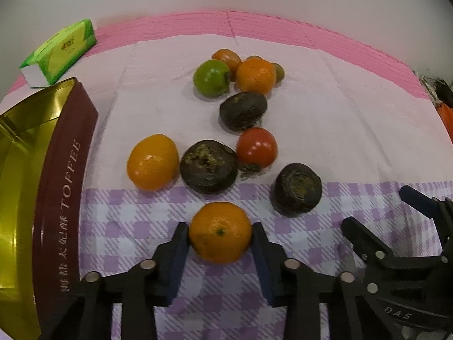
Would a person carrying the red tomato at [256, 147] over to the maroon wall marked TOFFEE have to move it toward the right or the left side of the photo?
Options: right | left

left

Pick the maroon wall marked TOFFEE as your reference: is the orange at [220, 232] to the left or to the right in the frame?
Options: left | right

right

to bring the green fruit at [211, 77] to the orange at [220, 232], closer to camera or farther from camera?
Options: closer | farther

closer

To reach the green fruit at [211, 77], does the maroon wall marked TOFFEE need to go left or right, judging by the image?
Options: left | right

right

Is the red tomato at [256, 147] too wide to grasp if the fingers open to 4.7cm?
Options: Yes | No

No

